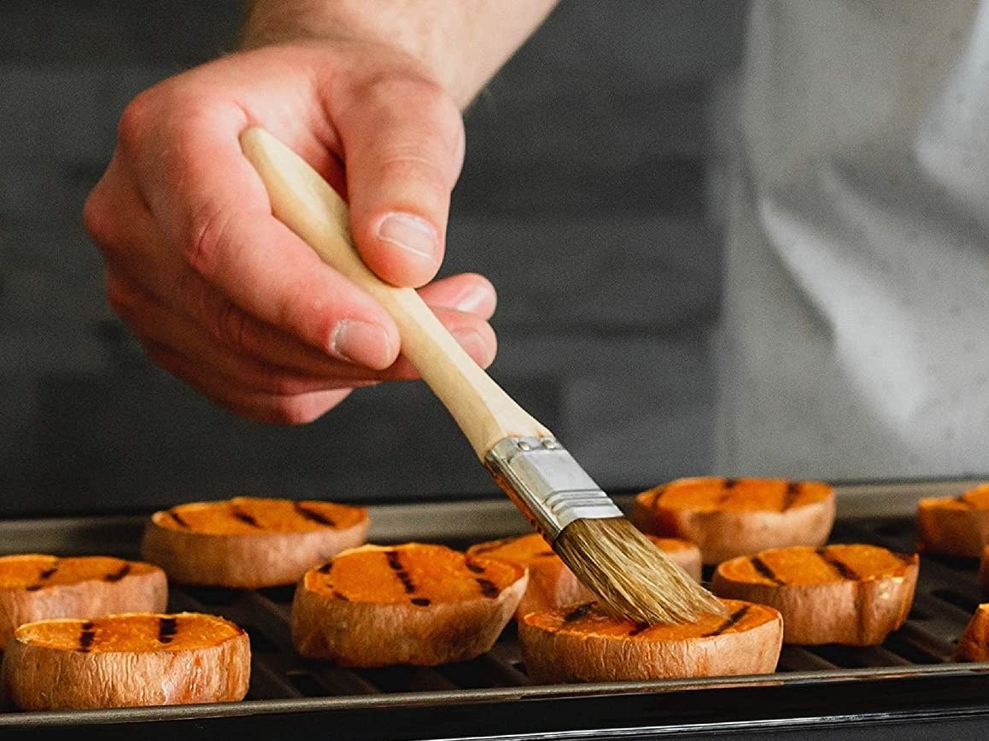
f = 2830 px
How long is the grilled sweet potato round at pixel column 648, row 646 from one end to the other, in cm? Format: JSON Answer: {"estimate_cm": 6.0}
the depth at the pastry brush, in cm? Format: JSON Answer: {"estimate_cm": 68.8}
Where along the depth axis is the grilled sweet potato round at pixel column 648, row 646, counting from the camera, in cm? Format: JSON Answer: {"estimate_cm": 64.1}
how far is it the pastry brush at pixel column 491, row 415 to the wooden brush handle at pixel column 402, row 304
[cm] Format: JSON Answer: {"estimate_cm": 4.3}
